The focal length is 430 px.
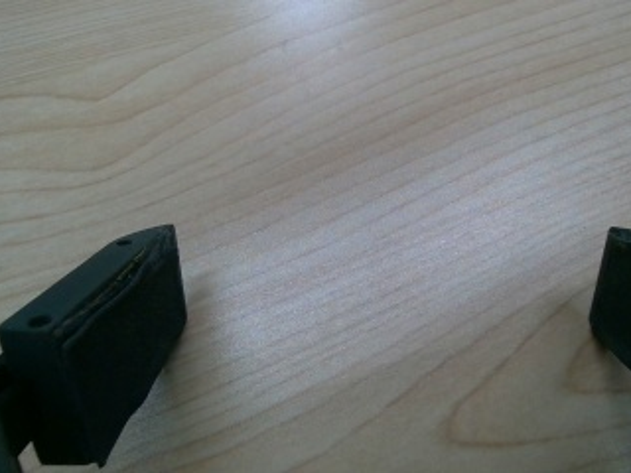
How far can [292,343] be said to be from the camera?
0.095 m

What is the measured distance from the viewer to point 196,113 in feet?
0.406

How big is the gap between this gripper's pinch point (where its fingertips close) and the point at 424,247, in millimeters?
15

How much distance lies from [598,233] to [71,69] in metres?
0.155

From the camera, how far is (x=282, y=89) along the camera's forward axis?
0.412 ft

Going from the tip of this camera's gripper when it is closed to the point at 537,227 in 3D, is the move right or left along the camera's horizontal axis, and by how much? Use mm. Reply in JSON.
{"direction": "right", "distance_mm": 38}

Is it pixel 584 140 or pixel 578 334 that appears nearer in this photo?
pixel 578 334

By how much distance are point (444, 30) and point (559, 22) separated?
37 millimetres

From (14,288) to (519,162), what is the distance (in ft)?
0.424

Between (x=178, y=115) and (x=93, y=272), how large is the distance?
6.7cm

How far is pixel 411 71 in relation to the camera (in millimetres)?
125

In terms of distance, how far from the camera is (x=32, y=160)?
12.1 centimetres

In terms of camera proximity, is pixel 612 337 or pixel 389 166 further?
pixel 389 166

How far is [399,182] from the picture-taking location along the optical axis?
110 mm

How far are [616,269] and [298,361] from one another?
65 millimetres

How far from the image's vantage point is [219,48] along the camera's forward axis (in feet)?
0.440

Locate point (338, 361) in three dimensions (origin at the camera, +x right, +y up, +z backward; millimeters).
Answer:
(5, -27, -93)

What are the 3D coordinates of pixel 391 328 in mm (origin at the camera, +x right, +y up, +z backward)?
(17, -21, -95)

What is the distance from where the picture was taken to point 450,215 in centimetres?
10.5

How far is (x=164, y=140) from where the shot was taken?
121 millimetres

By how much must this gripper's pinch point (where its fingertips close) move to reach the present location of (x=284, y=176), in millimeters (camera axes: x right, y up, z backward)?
(-25, 23, -1)

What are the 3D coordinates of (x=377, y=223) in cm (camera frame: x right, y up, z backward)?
(1.6, 0.3, -10.6)

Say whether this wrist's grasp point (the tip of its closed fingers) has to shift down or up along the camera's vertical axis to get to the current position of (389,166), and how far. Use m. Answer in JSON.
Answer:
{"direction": "up", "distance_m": 0.026}

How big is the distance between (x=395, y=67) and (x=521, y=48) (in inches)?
1.58

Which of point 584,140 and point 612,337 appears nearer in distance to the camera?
point 612,337

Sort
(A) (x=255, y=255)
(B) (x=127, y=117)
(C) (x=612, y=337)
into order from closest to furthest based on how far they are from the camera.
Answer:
(C) (x=612, y=337) < (A) (x=255, y=255) < (B) (x=127, y=117)

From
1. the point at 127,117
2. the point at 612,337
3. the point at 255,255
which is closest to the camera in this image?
the point at 612,337
